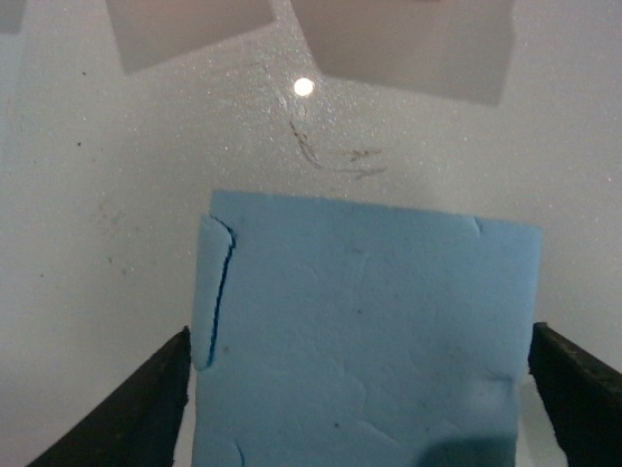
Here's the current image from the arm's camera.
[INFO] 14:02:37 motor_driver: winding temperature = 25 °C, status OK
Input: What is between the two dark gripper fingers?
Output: The blue block
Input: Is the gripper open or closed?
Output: Open, with its fingers apart
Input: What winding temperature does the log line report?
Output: 25 °C
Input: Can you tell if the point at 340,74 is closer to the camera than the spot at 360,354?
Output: nope
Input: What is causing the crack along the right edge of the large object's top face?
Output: The long dark crack is near the left edge of the top face, not the right.
